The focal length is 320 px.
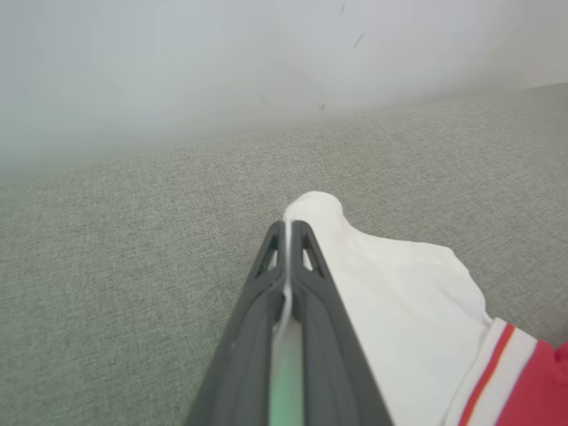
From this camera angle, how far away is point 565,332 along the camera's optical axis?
0.13m

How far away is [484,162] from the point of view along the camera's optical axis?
21.9 cm

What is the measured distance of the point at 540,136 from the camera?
0.26 metres

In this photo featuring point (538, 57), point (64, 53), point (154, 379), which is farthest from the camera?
point (538, 57)

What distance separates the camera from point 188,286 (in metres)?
0.14

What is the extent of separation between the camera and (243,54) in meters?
0.30

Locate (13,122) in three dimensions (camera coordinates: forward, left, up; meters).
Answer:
(0.257, 0.235, 0.079)

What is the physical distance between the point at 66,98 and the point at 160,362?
0.845 ft

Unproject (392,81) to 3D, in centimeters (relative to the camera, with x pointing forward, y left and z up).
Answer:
(41.7, -14.8, 18.0)

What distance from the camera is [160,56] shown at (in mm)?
269

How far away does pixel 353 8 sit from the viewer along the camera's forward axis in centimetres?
31.3

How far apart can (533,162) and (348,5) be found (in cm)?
22.8

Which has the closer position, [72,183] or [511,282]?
[511,282]

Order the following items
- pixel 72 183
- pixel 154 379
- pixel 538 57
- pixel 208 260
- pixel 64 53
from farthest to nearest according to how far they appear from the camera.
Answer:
pixel 538 57
pixel 64 53
pixel 72 183
pixel 208 260
pixel 154 379

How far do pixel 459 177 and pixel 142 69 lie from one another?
274 millimetres

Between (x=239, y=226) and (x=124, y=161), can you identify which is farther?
(x=124, y=161)

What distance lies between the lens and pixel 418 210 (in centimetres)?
18.0

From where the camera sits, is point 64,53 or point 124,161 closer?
point 124,161

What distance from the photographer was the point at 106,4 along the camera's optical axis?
22.4cm

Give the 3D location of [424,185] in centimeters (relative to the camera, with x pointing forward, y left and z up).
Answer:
(19.5, -8.8, 1.7)

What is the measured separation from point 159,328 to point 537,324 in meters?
0.17

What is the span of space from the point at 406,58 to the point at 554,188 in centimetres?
26.6

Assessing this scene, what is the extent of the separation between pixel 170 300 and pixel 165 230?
0.124ft
